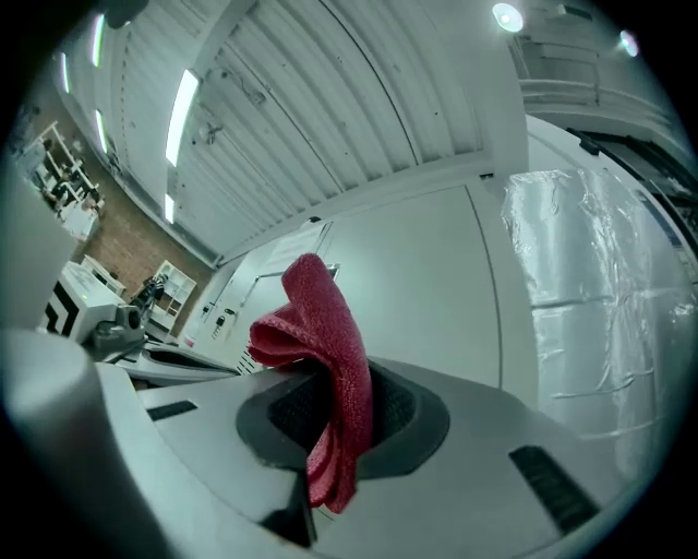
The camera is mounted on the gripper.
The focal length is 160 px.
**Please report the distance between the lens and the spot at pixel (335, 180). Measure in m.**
About 1.412 m

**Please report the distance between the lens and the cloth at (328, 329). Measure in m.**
About 0.077 m

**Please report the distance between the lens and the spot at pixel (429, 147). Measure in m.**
About 0.940 m

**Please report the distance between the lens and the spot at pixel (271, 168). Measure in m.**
About 1.451 m

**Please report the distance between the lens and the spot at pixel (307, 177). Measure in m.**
About 1.458 m

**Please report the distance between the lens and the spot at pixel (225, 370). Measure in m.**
About 0.116 m

